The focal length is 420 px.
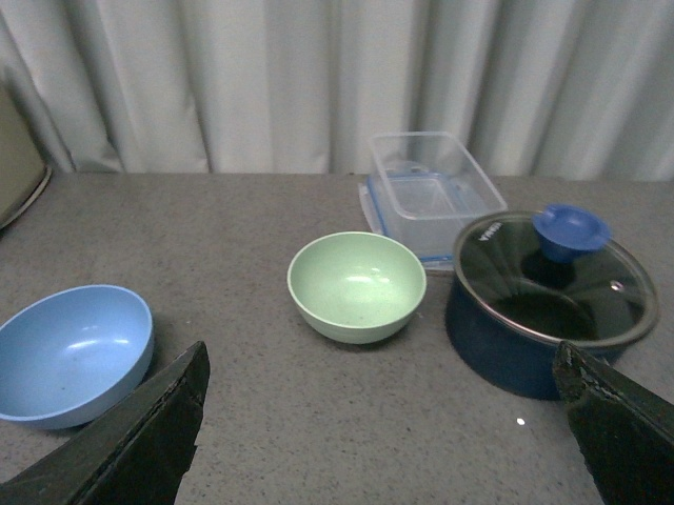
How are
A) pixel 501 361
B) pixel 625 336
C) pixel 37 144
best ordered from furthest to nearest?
pixel 37 144
pixel 501 361
pixel 625 336

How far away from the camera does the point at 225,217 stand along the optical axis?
0.574 meters

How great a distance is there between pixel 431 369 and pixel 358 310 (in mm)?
95

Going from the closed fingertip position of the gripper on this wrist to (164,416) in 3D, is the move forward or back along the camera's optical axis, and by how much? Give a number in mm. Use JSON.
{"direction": "back", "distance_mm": 21}

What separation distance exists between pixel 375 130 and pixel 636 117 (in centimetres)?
39.3

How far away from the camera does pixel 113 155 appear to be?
66.1 cm

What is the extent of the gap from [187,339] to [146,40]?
1.259ft

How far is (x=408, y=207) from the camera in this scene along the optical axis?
589mm

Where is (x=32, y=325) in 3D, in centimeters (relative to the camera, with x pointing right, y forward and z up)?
(-27.7, 37.6, -6.2)

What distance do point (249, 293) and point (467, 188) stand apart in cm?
31.6

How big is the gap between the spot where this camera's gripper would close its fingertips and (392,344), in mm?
322

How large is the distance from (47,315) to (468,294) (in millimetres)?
380

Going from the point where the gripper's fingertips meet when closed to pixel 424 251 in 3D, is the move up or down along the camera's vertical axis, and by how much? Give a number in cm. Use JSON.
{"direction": "up", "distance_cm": 2.9}

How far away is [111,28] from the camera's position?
512mm

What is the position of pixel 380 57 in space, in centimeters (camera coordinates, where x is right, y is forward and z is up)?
(5.8, 56.1, 27.0)

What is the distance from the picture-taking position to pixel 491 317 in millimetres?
330

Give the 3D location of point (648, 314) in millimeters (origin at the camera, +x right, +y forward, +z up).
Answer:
(238, 319, -43)

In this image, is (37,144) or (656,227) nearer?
(656,227)

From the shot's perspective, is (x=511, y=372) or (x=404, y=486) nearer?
(x=404, y=486)

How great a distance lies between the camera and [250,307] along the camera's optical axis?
44.8 cm

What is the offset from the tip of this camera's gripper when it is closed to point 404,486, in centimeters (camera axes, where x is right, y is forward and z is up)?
(4.3, 21.5, -15.1)

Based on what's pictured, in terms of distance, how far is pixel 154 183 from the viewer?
2.101ft

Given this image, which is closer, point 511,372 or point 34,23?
point 511,372

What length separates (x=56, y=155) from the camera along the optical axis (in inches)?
25.54

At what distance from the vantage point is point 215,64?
55.7cm

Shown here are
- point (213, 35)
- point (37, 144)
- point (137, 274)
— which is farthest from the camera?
point (37, 144)

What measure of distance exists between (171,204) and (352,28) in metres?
0.344
